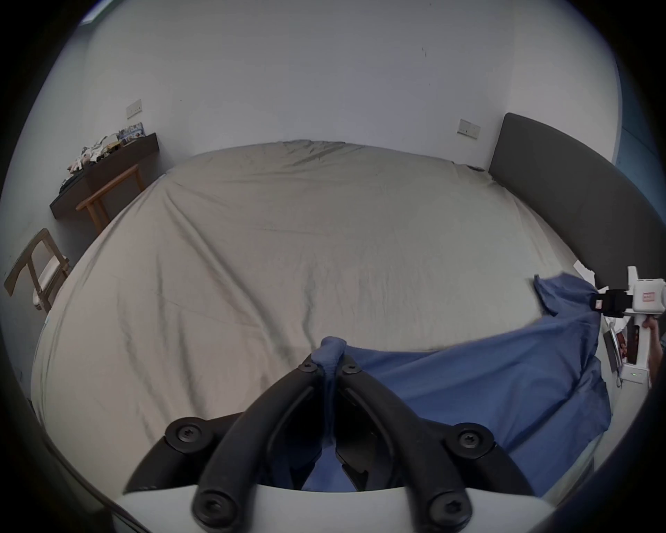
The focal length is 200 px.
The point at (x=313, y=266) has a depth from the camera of 305 millimeters.
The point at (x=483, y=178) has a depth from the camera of 867 millimeters.
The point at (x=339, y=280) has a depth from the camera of 288 millimeters.
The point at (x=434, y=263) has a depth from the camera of 325 millimeters.
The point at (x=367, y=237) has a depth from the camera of 362 millimeters.
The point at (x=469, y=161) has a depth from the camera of 1004 millimeters.
